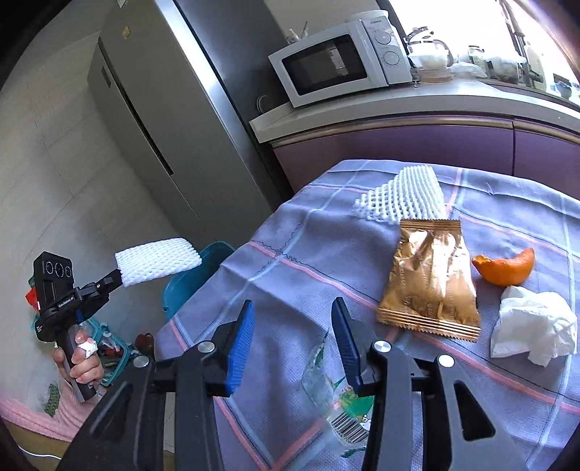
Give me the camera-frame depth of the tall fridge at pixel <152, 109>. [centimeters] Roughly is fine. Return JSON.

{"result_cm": 62}

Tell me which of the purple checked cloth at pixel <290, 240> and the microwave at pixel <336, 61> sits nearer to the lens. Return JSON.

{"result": "purple checked cloth"}

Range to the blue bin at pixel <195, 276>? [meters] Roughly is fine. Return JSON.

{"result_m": 0.49}

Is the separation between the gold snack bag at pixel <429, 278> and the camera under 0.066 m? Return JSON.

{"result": false}

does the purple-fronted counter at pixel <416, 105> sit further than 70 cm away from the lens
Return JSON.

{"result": false}

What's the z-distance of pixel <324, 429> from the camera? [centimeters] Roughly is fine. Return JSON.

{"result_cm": 12}

